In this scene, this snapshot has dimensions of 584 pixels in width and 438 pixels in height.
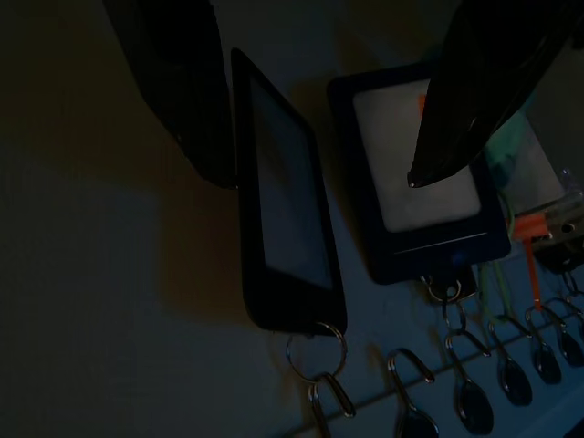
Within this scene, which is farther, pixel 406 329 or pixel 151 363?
pixel 406 329

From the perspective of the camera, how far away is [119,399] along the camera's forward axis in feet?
0.30

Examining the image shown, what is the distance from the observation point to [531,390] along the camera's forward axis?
0.19m

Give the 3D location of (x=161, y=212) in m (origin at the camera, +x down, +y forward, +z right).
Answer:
(-0.005, 0.114, -0.041)

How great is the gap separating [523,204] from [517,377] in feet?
0.33

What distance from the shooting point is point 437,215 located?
16.5cm

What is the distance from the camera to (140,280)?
104 mm

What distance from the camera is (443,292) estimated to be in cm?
17.4

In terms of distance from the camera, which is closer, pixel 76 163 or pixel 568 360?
pixel 76 163

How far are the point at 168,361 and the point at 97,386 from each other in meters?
0.02

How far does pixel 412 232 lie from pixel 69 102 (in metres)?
0.14

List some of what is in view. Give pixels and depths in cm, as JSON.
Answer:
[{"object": "holder", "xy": [287, 205], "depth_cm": 12.8}]

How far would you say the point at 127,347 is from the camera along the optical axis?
0.317 feet

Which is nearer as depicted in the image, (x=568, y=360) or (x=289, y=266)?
(x=289, y=266)

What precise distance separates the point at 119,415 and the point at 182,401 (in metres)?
0.02

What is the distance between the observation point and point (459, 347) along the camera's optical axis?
174 mm

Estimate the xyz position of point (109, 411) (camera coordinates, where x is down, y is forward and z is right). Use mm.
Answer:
(46, 89, -46)

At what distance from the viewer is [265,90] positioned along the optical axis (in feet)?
0.48
